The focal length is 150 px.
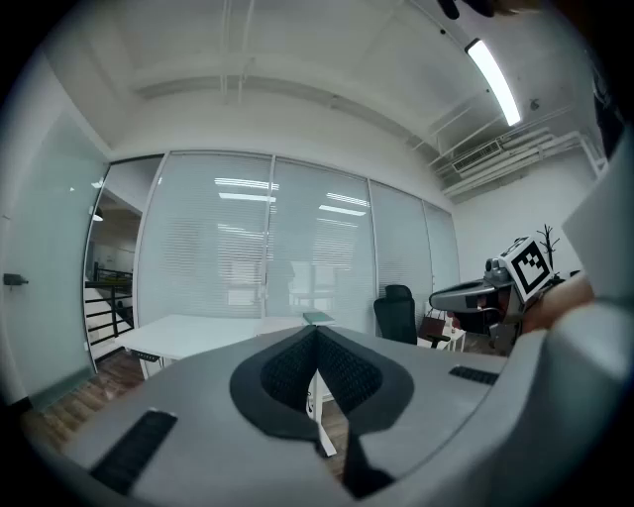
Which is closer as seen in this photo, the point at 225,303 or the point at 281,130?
the point at 225,303

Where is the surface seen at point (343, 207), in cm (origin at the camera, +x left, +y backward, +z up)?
(-27.2, -150.8, 47.7)

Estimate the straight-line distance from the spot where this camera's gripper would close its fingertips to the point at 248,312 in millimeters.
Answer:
1187

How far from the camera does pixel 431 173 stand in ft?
7.718

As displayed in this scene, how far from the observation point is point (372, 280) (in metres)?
1.492

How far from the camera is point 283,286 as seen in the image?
120.6 cm

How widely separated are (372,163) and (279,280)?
187.2 centimetres

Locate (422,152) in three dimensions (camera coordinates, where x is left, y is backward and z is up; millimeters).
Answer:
(-2212, -2411, 2109)

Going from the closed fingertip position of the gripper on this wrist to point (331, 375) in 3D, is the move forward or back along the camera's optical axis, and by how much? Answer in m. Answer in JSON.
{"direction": "back", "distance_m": 0.029}

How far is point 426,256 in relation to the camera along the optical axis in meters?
1.852

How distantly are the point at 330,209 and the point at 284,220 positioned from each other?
472mm

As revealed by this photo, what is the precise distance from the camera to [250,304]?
1.092m

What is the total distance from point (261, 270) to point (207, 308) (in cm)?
52.5

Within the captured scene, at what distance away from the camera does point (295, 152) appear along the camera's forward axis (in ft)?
4.654

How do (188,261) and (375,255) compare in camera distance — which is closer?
(188,261)

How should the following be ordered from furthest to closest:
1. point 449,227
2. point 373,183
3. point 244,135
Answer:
1. point 449,227
2. point 373,183
3. point 244,135

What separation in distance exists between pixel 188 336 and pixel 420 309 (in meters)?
2.490

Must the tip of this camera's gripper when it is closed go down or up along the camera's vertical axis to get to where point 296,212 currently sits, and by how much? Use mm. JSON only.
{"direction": "up", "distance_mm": 428}

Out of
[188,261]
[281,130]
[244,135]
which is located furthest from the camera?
[281,130]

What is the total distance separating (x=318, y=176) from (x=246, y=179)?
724 mm

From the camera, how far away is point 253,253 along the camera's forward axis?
1.158 metres

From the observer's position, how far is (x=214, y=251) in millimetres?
1056

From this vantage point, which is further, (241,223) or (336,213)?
(336,213)

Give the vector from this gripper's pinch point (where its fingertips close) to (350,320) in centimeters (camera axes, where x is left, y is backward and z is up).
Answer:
(-30.9, -123.7, -59.2)

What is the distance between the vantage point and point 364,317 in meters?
1.401

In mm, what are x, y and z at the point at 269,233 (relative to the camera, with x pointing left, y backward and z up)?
(400, -1232, 170)

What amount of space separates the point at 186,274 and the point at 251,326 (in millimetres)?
654
